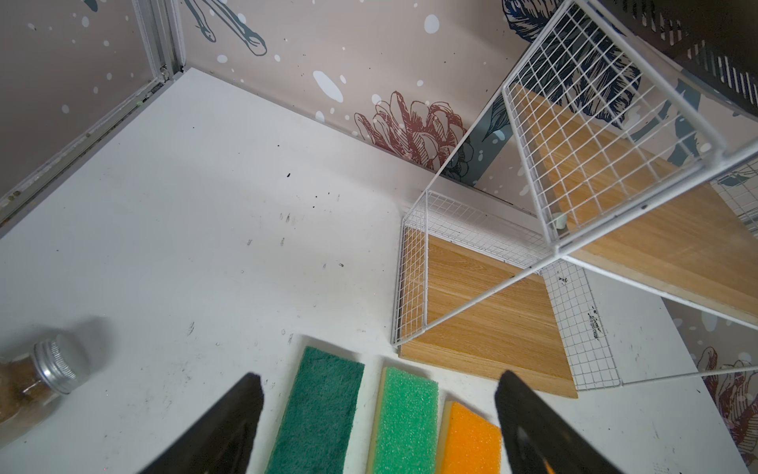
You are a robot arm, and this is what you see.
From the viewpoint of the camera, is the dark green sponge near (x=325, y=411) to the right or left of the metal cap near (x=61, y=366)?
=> right
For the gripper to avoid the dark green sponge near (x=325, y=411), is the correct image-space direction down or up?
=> up
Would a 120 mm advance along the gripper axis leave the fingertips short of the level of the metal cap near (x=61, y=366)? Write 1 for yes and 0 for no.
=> 0
